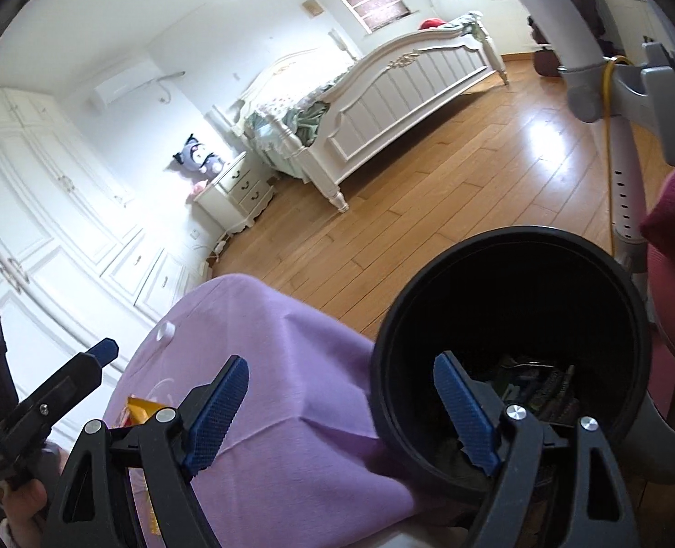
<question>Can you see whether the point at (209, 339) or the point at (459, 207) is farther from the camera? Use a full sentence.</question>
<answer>Between the point at (209, 339) and the point at (459, 207), the object deeper in the scene is the point at (459, 207).</answer>
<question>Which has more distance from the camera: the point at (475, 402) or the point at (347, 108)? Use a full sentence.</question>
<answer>Between the point at (347, 108) and the point at (475, 402), the object deeper in the scene is the point at (347, 108).</answer>
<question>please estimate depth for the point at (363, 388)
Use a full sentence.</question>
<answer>In camera coordinates, the point at (363, 388) has a depth of 25 centimetres.</answer>
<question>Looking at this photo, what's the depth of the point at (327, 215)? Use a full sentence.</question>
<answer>The distance between the camera and the point at (327, 215) comes out to 171 centimetres.</answer>
